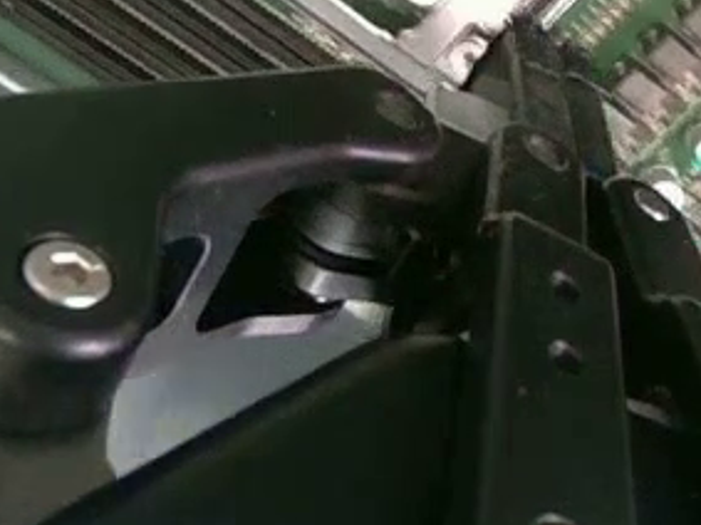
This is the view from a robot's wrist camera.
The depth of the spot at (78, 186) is 0.080 metres.
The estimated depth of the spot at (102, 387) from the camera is 0.073 metres.
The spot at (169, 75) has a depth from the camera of 0.224 metres.
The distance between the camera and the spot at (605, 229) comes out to 0.116 metres.
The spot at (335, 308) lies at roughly 0.112 metres from the camera.
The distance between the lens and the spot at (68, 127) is 0.085 metres.
